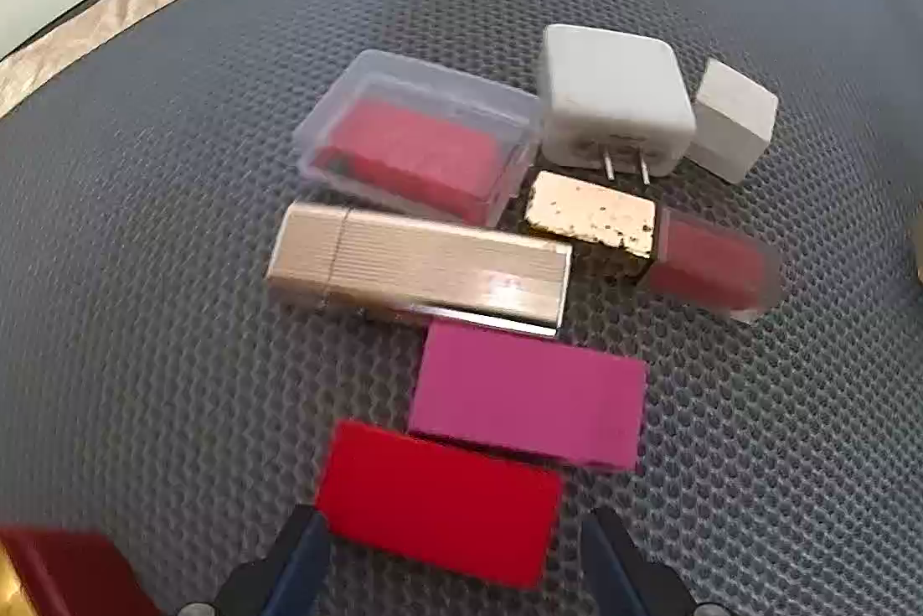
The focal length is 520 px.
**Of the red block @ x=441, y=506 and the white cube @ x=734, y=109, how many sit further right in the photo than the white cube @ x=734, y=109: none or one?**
none

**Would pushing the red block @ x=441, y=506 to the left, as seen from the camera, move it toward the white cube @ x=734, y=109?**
no

